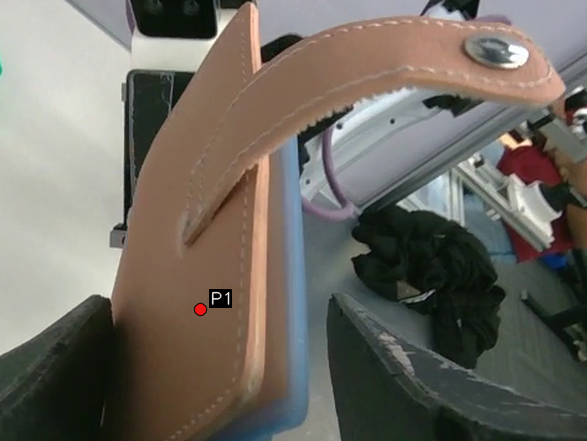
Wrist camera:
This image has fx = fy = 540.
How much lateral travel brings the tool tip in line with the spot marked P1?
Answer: 0.003 meters left.
